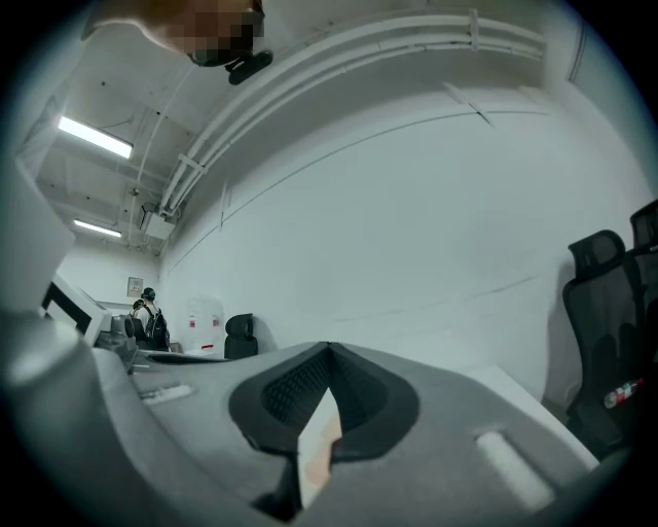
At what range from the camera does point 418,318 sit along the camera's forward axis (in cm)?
59.4

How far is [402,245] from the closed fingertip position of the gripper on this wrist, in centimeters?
68.8

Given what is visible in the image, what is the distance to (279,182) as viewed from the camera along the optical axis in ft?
3.91

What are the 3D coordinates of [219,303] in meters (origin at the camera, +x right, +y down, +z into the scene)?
(-1.025, 0.376, 1.241)

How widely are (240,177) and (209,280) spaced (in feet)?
4.10

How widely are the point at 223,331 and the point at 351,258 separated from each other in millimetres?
1318

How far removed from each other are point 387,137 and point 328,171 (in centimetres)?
46.2

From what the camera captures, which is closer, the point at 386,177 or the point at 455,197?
the point at 455,197

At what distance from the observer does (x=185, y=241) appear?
2.16m

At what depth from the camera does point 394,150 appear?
2.586 feet

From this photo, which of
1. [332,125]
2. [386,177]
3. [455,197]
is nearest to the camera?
[455,197]

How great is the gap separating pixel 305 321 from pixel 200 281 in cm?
158.9

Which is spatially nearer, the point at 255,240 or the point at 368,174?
the point at 368,174

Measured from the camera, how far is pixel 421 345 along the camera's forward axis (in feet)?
1.85

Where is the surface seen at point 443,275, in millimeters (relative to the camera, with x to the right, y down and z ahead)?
(491, 55, 581)

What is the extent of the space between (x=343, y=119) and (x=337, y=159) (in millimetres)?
496

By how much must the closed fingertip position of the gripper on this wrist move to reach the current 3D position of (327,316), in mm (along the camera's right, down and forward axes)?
(-5, 228, 675)

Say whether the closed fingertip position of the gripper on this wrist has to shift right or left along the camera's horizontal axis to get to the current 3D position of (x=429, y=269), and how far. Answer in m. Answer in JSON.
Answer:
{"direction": "right", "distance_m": 0.444}

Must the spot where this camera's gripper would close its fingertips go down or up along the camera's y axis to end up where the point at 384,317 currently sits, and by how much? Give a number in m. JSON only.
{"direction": "down", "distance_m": 0.196}

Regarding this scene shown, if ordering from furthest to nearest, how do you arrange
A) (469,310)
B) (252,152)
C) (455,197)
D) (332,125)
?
1. (252,152)
2. (332,125)
3. (455,197)
4. (469,310)

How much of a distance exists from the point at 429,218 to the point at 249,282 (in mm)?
1233

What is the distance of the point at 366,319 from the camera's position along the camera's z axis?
27.31 inches

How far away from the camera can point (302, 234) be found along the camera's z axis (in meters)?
0.95

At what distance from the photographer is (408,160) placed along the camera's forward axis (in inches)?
29.12

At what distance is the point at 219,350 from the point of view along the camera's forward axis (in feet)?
3.56

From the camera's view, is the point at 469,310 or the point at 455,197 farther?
the point at 455,197

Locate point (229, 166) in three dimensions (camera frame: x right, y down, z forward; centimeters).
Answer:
(-150.1, -144.8, 187.0)
